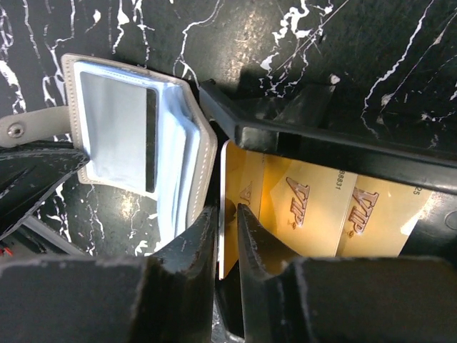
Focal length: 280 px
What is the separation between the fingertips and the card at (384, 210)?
8.4 centimeters.

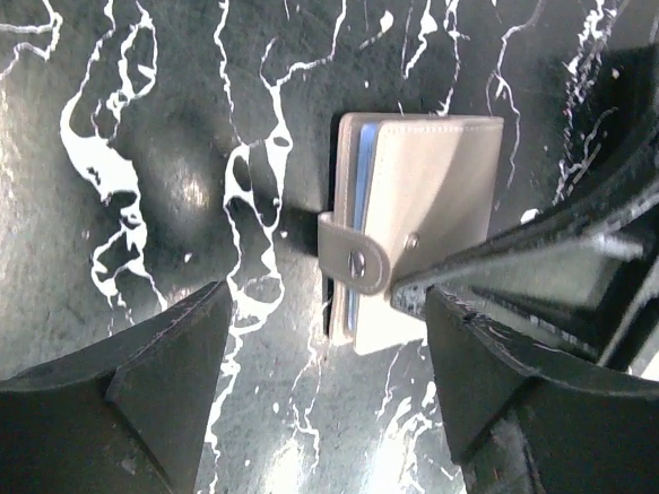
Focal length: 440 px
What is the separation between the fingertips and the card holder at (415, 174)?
6.3 centimeters.

